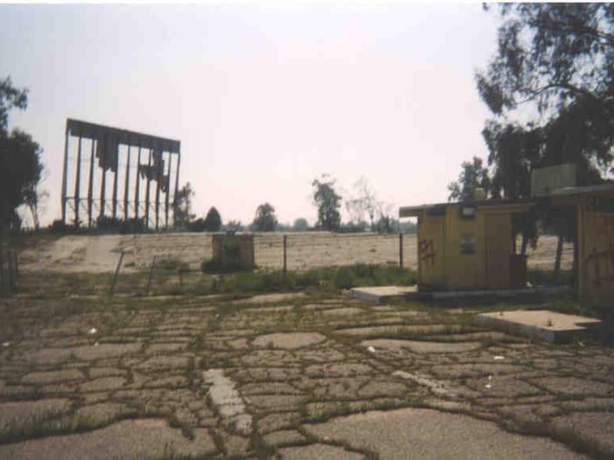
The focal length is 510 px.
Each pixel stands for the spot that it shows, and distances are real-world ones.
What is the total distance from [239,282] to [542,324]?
862cm

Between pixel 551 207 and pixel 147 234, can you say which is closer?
pixel 551 207

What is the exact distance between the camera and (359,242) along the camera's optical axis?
2825 cm

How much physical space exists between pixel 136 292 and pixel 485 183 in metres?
12.7

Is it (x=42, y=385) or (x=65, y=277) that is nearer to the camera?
(x=42, y=385)

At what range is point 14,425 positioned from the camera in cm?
360

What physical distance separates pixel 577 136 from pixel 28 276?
18209 millimetres

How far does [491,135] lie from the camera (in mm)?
18138

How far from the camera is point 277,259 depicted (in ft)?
81.7

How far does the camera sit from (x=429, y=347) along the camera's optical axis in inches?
247

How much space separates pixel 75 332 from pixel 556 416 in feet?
21.5

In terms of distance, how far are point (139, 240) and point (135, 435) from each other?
25.7 meters

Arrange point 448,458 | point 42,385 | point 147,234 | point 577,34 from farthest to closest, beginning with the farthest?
point 147,234 > point 577,34 > point 42,385 > point 448,458

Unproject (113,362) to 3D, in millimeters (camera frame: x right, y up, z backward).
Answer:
(-2159, -1481, -5633)

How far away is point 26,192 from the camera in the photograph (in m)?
15.5

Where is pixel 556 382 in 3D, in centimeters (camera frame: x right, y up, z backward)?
(229, -140, -466)

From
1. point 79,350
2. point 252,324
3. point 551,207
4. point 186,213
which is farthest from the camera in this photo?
point 186,213

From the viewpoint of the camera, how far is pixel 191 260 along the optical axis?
24.6 m

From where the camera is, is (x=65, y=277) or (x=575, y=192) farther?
(x=65, y=277)

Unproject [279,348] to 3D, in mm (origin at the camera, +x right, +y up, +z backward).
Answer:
(-337, -1461, -6247)

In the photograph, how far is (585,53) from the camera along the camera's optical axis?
48.6ft

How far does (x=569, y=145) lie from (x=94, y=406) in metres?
15.7

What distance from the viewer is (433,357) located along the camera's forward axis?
5.74 meters
